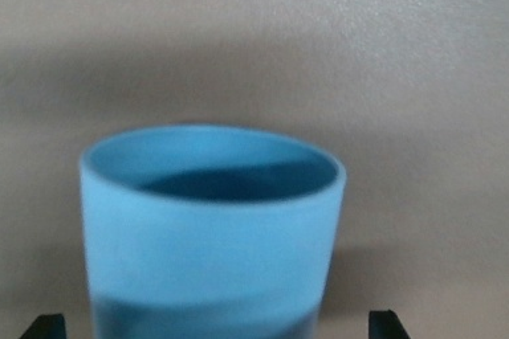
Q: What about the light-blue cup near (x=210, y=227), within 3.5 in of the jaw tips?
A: yep
